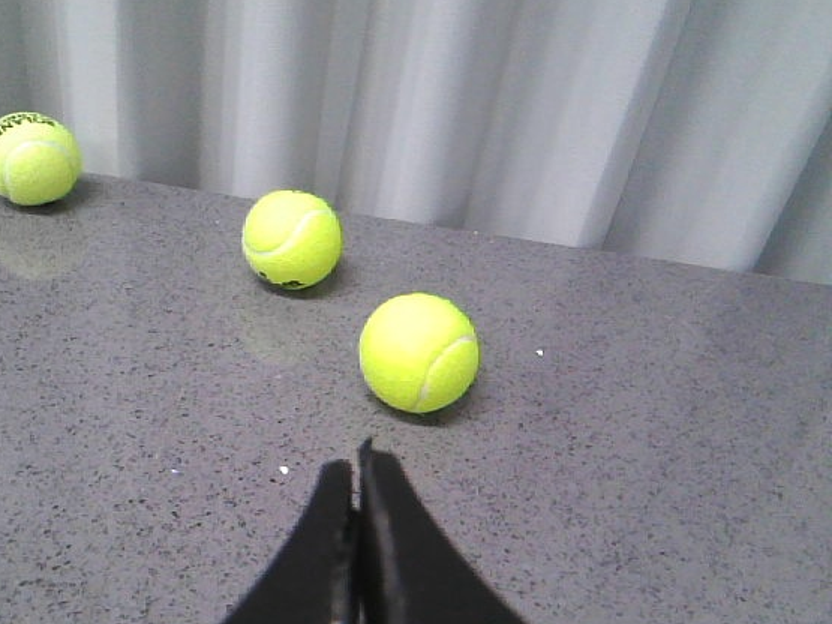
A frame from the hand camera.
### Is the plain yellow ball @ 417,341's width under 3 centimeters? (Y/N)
N

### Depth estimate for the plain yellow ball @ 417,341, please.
It's 389 millimeters away.

